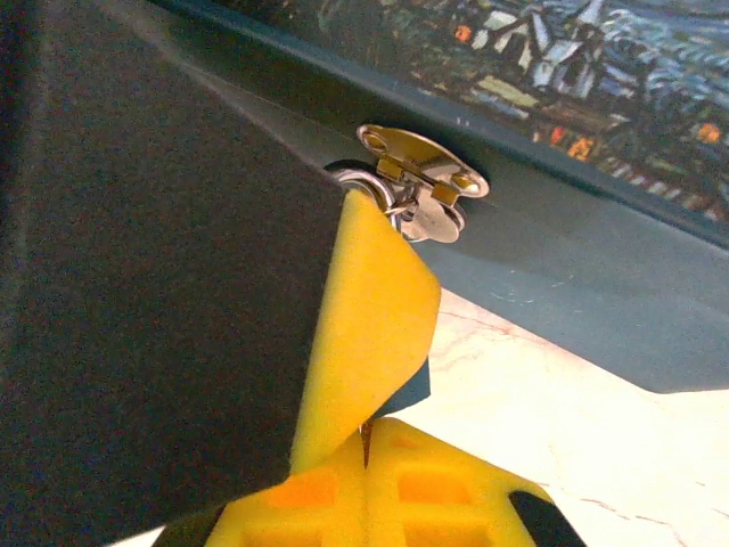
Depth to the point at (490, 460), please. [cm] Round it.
16 centimetres

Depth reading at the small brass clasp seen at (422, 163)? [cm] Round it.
8 centimetres

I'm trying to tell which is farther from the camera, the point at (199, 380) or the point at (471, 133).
the point at (471, 133)

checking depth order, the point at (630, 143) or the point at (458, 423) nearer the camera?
the point at (630, 143)

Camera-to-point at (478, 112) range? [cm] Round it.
7 centimetres

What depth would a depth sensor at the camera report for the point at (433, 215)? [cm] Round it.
9 centimetres

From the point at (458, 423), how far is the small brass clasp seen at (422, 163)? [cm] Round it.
11 centimetres

